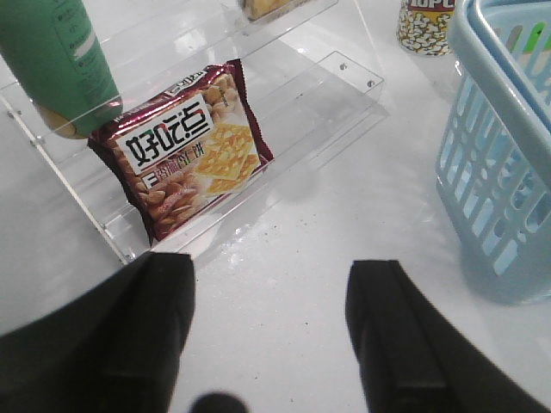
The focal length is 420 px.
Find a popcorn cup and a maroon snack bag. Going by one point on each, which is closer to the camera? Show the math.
Popcorn cup: pixel (424, 19), depth ≈ 52.8 cm
Maroon snack bag: pixel (188, 148), depth ≈ 36.3 cm
Depths: 36.3 < 52.8
Closer to the camera: maroon snack bag
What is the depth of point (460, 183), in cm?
38.6
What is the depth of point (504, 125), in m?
0.262
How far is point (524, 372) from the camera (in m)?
0.337
